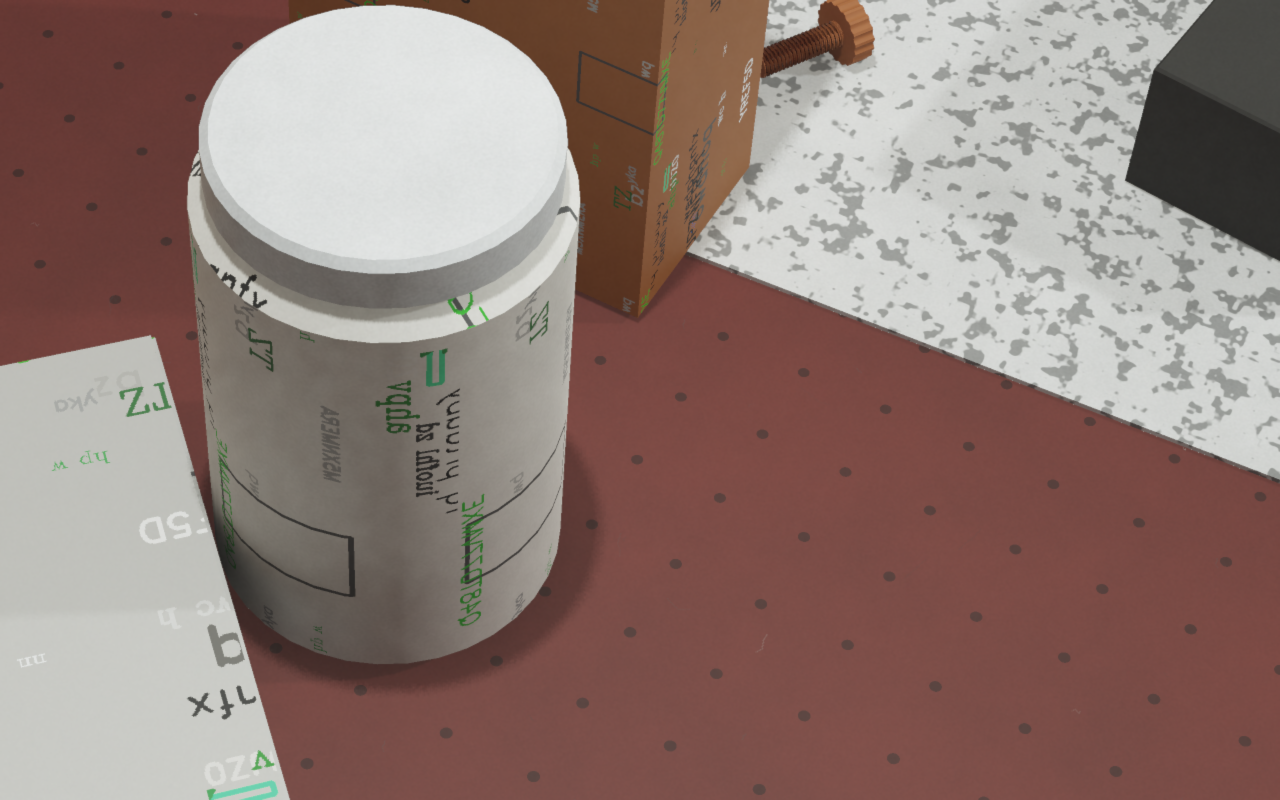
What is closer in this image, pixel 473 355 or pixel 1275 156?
pixel 473 355

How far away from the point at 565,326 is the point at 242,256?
7.9cm

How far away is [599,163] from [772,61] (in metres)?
0.10

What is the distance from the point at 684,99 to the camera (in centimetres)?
77.4

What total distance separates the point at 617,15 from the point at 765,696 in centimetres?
16.6

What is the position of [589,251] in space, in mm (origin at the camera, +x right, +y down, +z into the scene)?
(-13, -38, 808)

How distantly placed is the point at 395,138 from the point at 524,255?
0.121 ft

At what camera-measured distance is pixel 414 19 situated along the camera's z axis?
68.0cm

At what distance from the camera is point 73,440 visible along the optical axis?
2.446ft

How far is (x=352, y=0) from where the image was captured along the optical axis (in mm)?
786

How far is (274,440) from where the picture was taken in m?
0.69

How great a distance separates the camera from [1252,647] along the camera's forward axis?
30.15 inches

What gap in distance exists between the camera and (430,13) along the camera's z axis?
681mm

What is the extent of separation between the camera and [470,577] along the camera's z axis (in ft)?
2.37

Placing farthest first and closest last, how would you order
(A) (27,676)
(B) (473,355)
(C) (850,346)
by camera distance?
(C) (850,346) → (A) (27,676) → (B) (473,355)

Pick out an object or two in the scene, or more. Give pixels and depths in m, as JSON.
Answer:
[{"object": "bolt", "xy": [831, 36], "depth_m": 0.871}]

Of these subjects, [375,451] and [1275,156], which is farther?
[1275,156]

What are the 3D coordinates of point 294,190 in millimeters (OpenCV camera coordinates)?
(-71, -43, 647)
